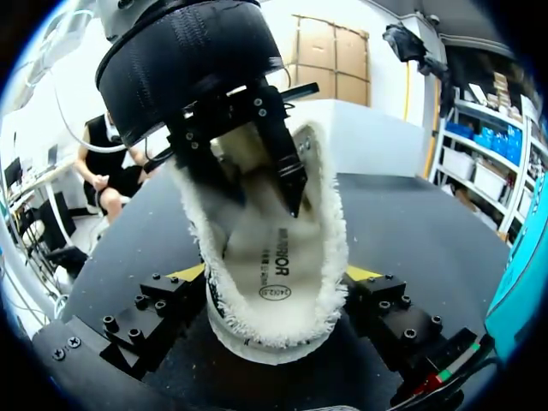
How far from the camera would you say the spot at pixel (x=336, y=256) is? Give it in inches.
3.3 in
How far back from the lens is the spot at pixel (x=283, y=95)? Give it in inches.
4.1 in
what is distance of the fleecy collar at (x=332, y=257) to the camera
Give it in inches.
3.3 in
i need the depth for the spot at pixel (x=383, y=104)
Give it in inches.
48.6 in
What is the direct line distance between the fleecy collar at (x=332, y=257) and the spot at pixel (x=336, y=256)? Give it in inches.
0.1 in
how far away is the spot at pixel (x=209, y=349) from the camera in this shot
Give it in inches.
2.8 in
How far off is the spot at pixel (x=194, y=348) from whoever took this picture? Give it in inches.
2.8 in
